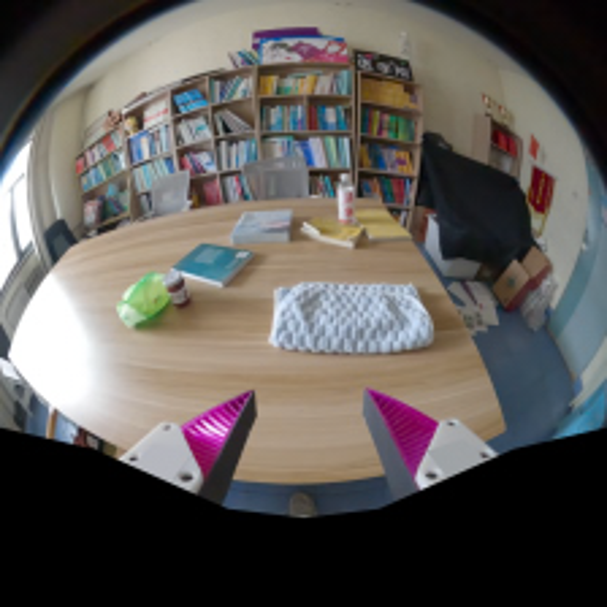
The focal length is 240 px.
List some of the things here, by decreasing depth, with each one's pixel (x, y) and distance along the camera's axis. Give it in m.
- gray chair: [169, 193]; 1.811 m
- cardboard box: [462, 266]; 1.751 m
- wooden bookshelf: [123, 180]; 1.699 m
- black cloth: [480, 210]; 1.538 m
- gray chair: [280, 177]; 1.513 m
- yellow book: [378, 226]; 0.884 m
- gray book: [275, 223]; 0.855 m
- yellow book: [323, 228]; 0.846 m
- white bottle: [345, 196]; 0.811 m
- teal book: [215, 264]; 0.711 m
- small brown bottle: [174, 283]; 0.543 m
- green plastic bag: [139, 304]; 0.528 m

